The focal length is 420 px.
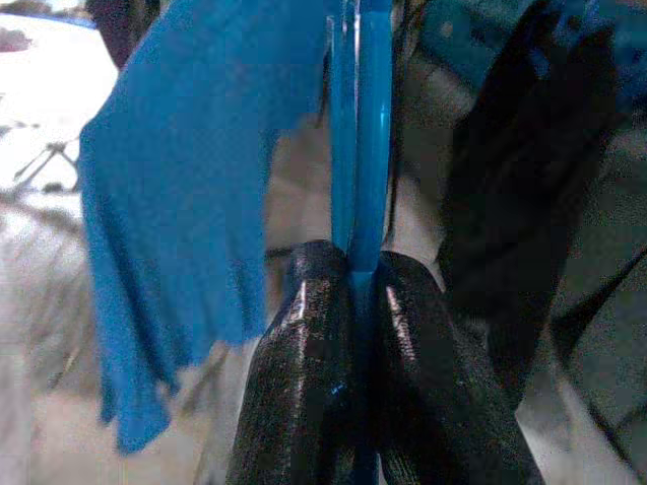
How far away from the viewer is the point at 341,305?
7.0cm

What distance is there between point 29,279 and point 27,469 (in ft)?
1.313

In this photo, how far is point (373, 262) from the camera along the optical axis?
7.9cm

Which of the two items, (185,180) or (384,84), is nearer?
(384,84)

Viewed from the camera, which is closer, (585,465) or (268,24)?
(268,24)

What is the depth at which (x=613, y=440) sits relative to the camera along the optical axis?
855mm

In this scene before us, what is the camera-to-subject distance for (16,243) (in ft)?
3.173

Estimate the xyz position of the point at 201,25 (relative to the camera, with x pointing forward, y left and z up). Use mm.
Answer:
(331, 98, 175)

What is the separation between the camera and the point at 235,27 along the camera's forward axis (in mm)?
361

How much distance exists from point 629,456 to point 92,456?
1.032m

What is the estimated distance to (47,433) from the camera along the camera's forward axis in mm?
735

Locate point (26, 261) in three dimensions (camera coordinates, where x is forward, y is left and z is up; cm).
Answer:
(94.0, 67.9, -4.3)

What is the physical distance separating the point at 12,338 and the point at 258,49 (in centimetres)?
80.7

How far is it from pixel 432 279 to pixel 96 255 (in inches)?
12.77

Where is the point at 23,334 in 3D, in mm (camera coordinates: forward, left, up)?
(837, 611, -188)

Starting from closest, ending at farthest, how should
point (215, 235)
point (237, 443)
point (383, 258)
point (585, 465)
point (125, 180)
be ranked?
point (237, 443), point (383, 258), point (125, 180), point (215, 235), point (585, 465)

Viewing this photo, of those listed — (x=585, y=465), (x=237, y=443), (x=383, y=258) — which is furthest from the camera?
(x=585, y=465)

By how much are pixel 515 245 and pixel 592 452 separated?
0.710m

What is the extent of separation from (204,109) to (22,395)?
729 mm

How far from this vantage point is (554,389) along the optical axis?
0.951m

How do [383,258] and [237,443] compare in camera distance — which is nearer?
[237,443]

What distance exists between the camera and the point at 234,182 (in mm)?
451

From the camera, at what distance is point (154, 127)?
13.12 inches
